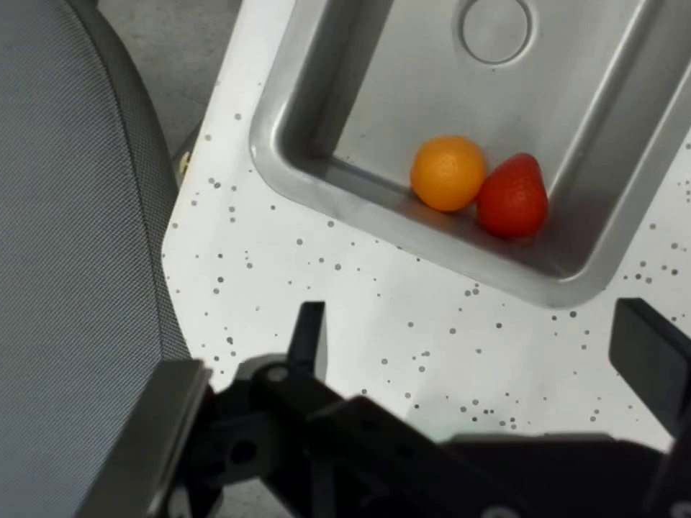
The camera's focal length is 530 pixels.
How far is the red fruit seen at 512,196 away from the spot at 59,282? Approximately 30.8 centimetres.
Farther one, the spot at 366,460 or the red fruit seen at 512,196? The red fruit seen at 512,196.
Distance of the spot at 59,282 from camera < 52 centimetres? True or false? True.
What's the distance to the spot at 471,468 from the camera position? Approximately 7.7 centimetres.
